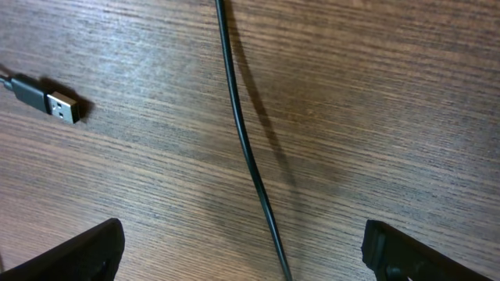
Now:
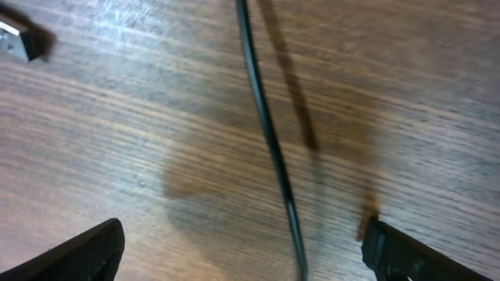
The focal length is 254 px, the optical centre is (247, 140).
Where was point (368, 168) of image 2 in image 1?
[333, 198]
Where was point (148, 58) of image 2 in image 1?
[164, 120]
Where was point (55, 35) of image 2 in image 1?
[94, 103]
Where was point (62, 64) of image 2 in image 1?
[98, 124]
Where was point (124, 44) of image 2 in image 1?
[147, 110]
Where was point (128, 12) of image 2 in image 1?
[151, 88]
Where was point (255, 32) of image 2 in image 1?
[243, 101]
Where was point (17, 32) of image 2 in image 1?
[69, 105]
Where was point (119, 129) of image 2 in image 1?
[139, 173]
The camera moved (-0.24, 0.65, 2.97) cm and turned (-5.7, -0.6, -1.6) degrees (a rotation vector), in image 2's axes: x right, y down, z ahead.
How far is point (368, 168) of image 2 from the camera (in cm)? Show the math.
Match in image 1: (333, 198)
Lens distortion: small
With the camera's turn undone = (333, 198) rotated by (5.7, 0.6, 1.6) degrees = (333, 174)
Parallax in x = 333 − 368 = -35 px
Pixels from centre = 333 − 247 = 86 px
Depth = (focal length × move right − pixels from centre × move ahead) / parallax = (254 × (-0.24) − 86 × 2.97) / (-35) = (-60.96 − 255.42) / (-35) = -316.38 / (-35) = 9.0 cm
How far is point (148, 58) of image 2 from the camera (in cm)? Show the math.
Match in image 1: (164, 120)
Lens distortion: small
With the camera's turn undone = (164, 120) rotated by (5.7, 0.6, 1.6) degrees = (167, 92)
Parallax in y = 92 − 58 = 34 px
Pixels from centre = 92 − 140 = -48 px
Depth = (focal length × move down − pixels from centre × move ahead) / parallax = (254 × 0.65 − (-48) × 2.97) / 34 = (165.1 − (-142.56)) / 34 = 307.66 / 34 = 9.0 cm
